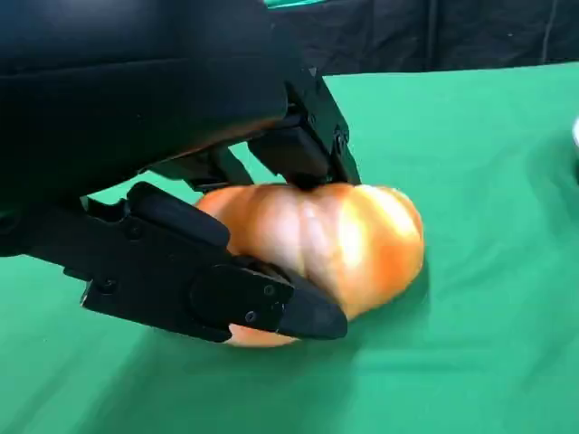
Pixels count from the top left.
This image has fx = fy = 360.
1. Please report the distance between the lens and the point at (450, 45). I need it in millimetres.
Approx. 863 mm
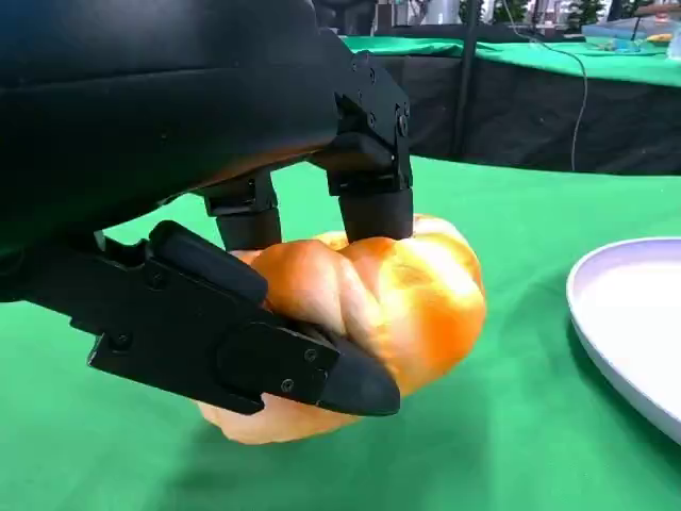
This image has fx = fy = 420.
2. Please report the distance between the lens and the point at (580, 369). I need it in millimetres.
Approx. 203 mm
